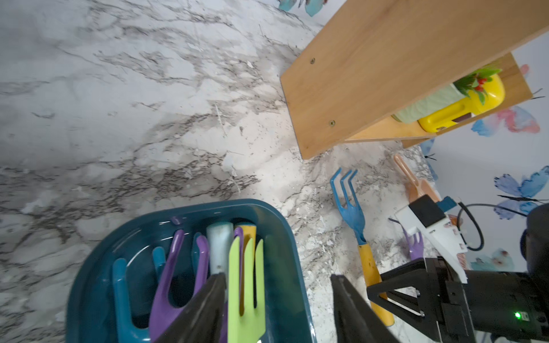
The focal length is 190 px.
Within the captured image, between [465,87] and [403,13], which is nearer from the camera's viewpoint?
[403,13]

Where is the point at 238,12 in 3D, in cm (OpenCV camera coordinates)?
(-6.9, -27.0, 34.2)

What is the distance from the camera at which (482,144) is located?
1.645 ft

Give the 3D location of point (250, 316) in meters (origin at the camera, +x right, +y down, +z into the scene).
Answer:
(-0.025, 0.123, 0.178)

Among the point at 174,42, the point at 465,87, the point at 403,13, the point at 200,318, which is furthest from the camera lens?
the point at 465,87

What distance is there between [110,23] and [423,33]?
343mm

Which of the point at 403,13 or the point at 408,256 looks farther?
the point at 408,256

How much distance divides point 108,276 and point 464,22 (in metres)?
0.356

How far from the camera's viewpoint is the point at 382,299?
0.242 meters

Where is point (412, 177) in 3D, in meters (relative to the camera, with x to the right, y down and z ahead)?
(0.325, 0.007, 0.461)

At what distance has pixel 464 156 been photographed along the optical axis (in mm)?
534

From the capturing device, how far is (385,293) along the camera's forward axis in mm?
248

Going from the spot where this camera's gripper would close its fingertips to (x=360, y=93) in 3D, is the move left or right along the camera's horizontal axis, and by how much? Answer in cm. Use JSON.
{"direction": "right", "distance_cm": 10.2}

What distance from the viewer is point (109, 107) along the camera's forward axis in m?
0.204

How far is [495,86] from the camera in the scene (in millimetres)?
327

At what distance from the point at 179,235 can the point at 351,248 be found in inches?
10.54

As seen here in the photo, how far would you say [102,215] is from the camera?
17.8cm

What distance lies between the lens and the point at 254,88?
311 mm

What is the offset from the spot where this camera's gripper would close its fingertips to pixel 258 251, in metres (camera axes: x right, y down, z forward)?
(-0.021, 0.028, 0.113)

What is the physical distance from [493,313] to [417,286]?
5.7cm

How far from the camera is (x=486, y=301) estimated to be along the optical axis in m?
0.184

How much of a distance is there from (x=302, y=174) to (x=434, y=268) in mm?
194

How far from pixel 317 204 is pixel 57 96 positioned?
0.326m

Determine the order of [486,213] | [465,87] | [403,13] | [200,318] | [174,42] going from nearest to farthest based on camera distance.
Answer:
[200,318], [403,13], [174,42], [465,87], [486,213]

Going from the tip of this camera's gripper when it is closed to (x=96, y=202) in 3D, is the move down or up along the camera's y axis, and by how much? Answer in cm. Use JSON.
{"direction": "up", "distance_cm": 2.6}

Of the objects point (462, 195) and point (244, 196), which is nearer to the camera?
point (244, 196)

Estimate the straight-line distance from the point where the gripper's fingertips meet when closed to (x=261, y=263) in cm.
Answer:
12.0
